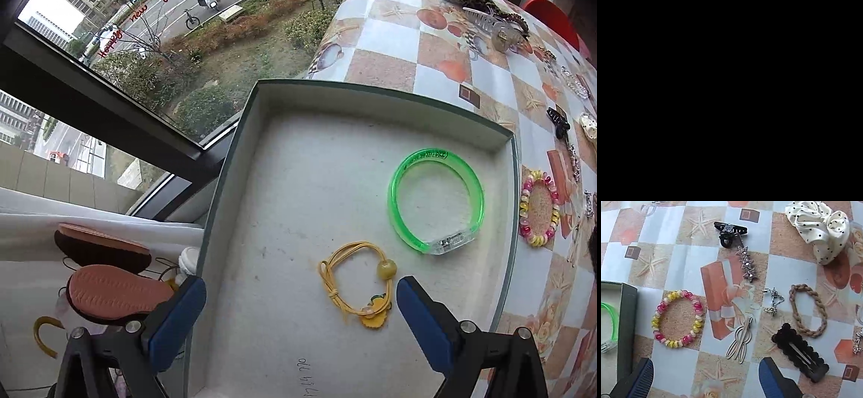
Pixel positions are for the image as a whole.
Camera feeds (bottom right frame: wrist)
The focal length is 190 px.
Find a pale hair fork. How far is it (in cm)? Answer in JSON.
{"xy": [740, 341], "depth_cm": 21.9}
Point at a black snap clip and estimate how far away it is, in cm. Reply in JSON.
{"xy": [800, 351], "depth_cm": 19.9}
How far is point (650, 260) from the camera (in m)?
0.26
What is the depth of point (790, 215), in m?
0.19
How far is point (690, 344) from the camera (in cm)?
23.6
